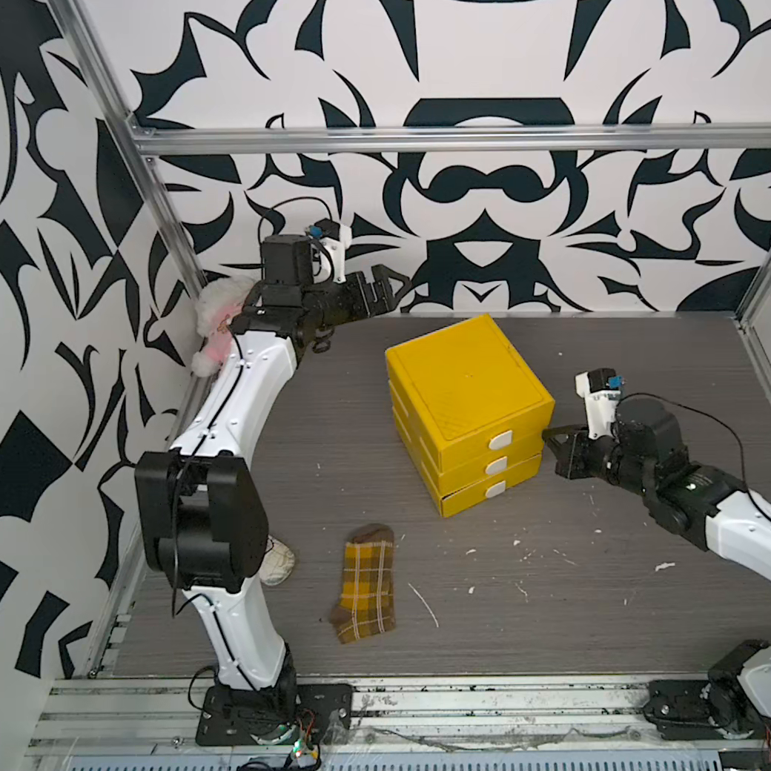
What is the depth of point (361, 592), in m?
0.851
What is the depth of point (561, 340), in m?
1.256
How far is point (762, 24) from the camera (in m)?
0.829
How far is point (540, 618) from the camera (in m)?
0.839
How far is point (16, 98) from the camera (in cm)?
71.6
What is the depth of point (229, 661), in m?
0.601
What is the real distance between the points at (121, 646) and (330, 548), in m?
0.321
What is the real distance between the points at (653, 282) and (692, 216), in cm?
16.7
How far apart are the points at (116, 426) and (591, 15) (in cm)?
98.3
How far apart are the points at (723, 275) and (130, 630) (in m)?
1.262
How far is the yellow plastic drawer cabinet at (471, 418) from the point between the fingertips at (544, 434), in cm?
11.5
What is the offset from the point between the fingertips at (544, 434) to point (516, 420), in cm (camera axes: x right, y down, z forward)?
-4.5, -2.3, -3.0
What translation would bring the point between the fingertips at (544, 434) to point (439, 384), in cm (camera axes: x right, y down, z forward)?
-15.6, -7.4, 0.8
